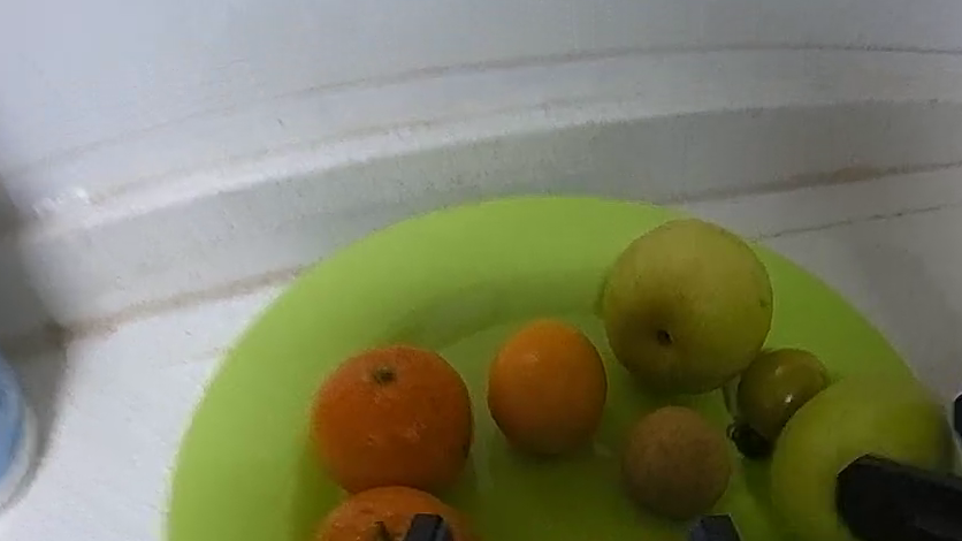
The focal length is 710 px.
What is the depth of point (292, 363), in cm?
19.5
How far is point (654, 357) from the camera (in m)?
0.193
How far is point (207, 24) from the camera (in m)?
0.178
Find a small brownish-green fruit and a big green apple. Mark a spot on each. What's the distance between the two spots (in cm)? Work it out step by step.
Small brownish-green fruit: at (678, 464), depth ≈ 17.6 cm
Big green apple: at (684, 303), depth ≈ 18.5 cm
Offset across the image ≈ 4.1 cm
Depth offset = 18.5 - 17.6 = 0.9 cm
Straight-line distance = √(offset across the image² + depth offset²) = √(4.1² + 0.9²) = 4.2 cm
